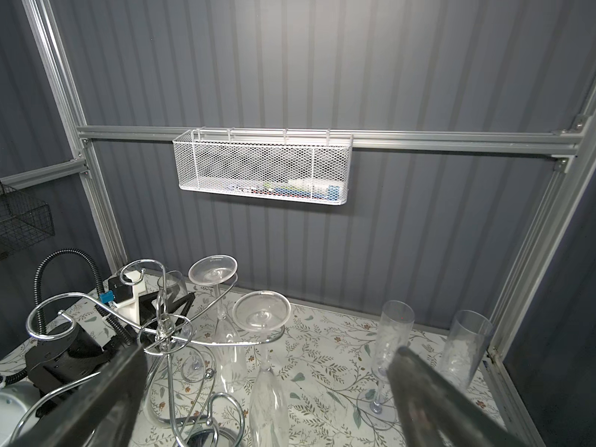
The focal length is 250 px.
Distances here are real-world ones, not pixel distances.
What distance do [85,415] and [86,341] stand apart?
382 mm

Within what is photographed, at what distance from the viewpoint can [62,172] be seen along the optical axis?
664 millimetres

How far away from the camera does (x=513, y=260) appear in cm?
62.1

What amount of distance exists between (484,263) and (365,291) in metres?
0.278

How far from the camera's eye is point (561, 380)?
51.8 cm

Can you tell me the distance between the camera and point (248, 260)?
78.7 cm

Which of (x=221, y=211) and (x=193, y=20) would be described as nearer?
(x=193, y=20)

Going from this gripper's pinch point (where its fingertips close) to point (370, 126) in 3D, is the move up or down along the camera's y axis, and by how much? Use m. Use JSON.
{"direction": "up", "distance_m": 0.244}

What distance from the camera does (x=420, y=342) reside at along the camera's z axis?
0.670 meters

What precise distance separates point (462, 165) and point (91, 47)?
0.957 metres

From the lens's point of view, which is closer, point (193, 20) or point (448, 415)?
point (448, 415)

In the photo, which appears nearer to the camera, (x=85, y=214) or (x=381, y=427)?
(x=381, y=427)

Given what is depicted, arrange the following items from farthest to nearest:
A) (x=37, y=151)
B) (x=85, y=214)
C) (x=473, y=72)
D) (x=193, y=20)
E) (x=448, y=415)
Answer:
(x=85, y=214), (x=37, y=151), (x=193, y=20), (x=473, y=72), (x=448, y=415)

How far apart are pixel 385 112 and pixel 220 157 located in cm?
36.4

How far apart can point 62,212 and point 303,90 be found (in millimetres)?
793

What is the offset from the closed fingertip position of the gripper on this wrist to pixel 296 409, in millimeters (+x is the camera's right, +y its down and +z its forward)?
(6, 299, 417)

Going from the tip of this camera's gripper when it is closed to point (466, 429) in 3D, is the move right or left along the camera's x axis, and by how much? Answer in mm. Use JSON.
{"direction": "right", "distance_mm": 52}

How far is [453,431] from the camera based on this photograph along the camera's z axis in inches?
2.73

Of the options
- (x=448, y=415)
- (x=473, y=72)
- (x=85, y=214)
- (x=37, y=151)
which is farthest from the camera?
(x=85, y=214)

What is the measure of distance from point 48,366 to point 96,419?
1.225ft

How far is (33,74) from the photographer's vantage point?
0.583m

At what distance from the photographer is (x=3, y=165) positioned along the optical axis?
0.542 meters

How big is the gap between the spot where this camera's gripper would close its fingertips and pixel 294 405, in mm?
517

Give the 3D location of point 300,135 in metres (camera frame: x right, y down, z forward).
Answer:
(0.002, -0.190, 0.573)

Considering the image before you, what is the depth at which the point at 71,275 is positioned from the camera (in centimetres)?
73.8

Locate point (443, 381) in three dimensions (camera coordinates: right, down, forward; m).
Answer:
(0.041, 0.042, 0.078)

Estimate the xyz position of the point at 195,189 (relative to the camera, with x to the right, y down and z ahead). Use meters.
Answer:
(-0.241, -0.075, 0.557)
